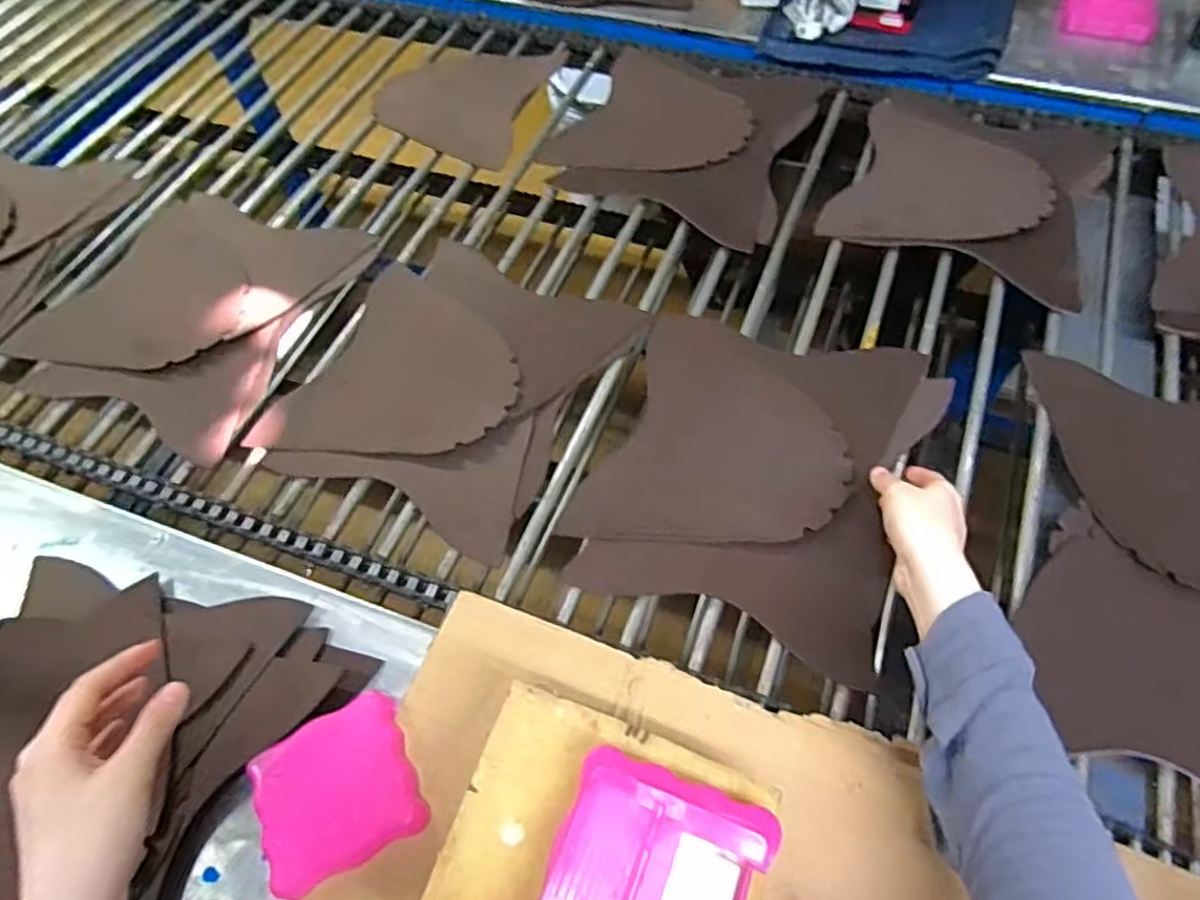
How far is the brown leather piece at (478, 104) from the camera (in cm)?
95.3
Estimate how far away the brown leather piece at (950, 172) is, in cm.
81.2
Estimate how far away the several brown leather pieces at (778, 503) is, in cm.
62.6
